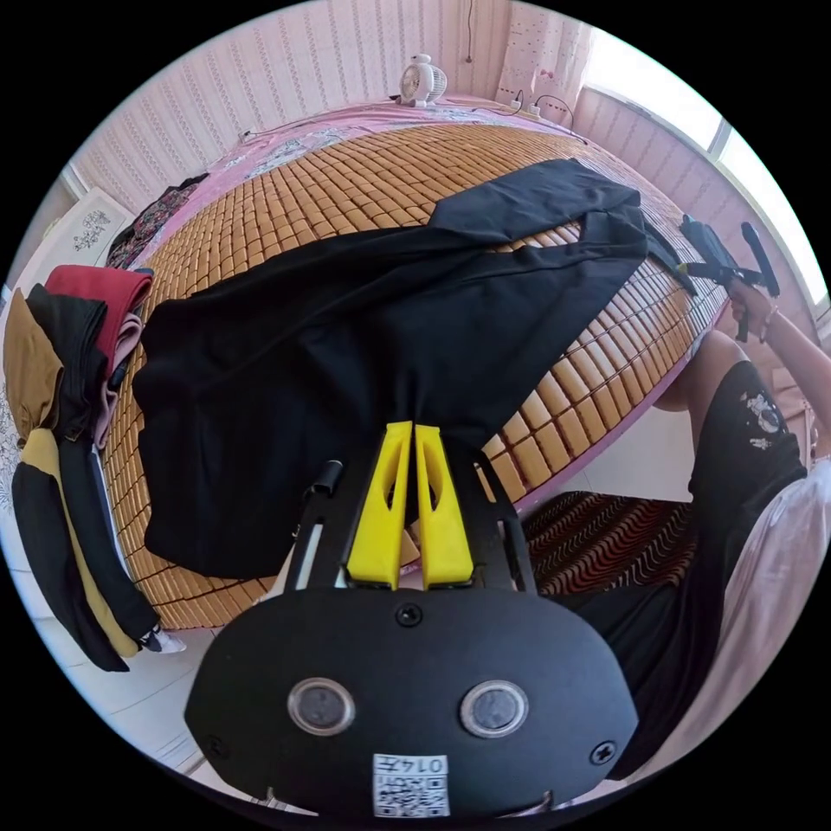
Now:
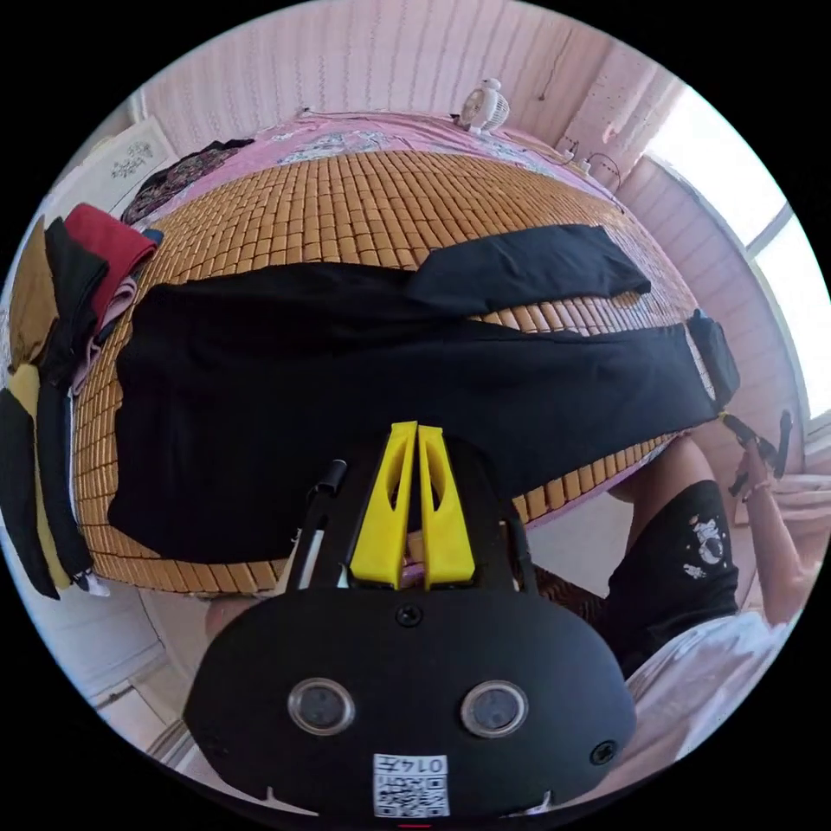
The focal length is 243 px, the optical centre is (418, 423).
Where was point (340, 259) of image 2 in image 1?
[355, 228]
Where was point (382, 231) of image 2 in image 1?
[384, 198]
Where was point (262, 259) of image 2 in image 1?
[273, 248]
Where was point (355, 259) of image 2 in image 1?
[370, 225]
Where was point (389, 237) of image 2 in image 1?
[393, 201]
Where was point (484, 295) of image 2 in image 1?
[500, 227]
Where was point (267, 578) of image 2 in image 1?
hidden
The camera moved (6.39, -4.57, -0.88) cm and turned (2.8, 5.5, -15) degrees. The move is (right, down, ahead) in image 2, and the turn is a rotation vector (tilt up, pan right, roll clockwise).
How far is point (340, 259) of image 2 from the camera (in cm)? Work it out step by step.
In image 1: (355, 228)
Lens distortion: too large to triangulate
Estimated depth ≈ 27.3 cm
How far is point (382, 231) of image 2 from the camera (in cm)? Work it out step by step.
In image 1: (384, 198)
Lens distortion: too large to triangulate
Estimated depth ≈ 29.6 cm
